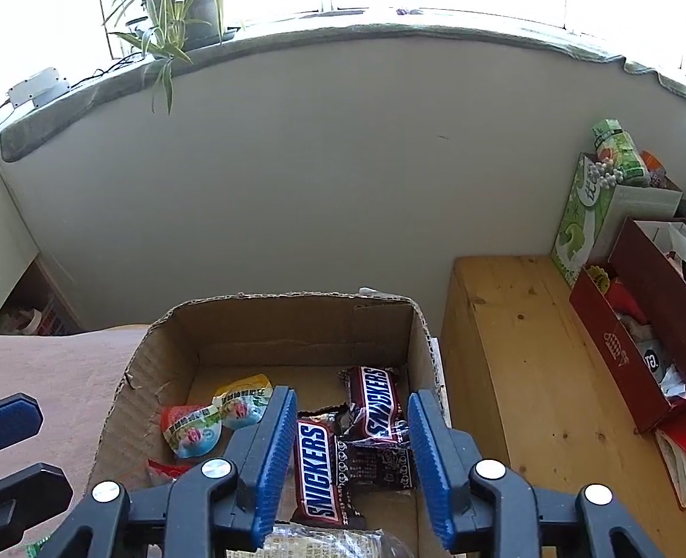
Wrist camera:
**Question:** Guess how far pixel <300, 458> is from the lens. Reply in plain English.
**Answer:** Close to 180 millimetres.

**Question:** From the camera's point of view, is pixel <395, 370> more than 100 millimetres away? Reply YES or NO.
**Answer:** YES.

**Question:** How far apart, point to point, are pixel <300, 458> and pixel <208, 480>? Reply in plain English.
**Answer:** Straight line: 123 millimetres.

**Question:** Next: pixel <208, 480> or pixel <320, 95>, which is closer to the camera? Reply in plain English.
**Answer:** Pixel <208, 480> is in front.

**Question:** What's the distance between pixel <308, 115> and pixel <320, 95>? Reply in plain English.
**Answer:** Just about 37 millimetres.

